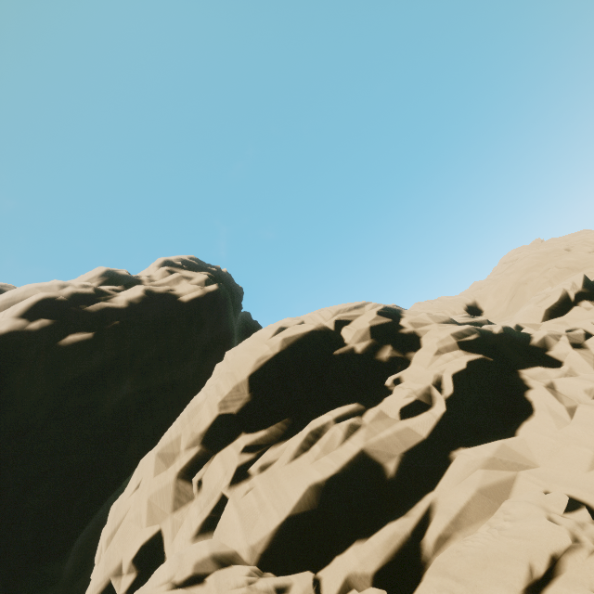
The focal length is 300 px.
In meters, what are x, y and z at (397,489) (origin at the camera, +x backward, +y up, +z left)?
(-9.24, -5.99, -3.13)

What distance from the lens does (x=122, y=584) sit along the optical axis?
32.8 ft

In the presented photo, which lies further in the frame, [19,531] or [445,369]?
[19,531]

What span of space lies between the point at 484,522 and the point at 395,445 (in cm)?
296

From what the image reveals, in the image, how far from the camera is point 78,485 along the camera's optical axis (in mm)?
18688

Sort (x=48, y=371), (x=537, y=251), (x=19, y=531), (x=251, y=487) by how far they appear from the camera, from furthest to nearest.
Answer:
(x=537, y=251), (x=48, y=371), (x=19, y=531), (x=251, y=487)

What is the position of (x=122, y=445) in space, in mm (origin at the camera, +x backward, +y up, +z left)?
(-21516, -10724, 12674)

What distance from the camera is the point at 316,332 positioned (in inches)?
615

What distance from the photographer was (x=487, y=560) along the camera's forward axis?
6645 mm

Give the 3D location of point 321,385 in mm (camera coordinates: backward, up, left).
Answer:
(-13109, -3912, -1086)

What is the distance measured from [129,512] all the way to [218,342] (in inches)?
819

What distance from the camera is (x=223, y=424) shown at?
38.0 ft

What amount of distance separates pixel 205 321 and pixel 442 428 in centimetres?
2532

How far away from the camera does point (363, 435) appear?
1060 centimetres

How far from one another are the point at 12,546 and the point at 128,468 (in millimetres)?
6328

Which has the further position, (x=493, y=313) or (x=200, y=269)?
(x=200, y=269)

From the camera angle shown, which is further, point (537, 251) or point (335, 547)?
point (537, 251)

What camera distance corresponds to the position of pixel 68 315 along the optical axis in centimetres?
2494

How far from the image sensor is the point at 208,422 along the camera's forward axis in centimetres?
1148

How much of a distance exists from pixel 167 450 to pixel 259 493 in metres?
4.58

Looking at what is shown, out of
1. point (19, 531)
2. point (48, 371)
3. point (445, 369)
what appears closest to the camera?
point (445, 369)

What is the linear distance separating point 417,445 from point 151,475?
1013 centimetres

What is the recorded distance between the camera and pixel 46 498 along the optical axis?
17938 millimetres
